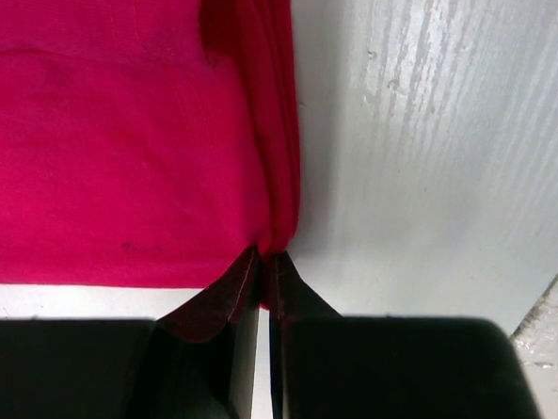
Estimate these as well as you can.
* **pixel (x=99, y=169) compared to pixel (x=236, y=324), nearer:** pixel (x=236, y=324)
* **the red t-shirt near (x=124, y=141) distance from viewpoint:** 12.6 centimetres
* **pixel (x=47, y=117) z distance from camera:** 12.2 centimetres
* **distance pixel (x=65, y=251) to the red t-shirt near (x=124, y=141):** 7.1 centimetres
* **camera proximity pixel (x=163, y=160) vs pixel (x=65, y=251):** pixel (x=163, y=160)
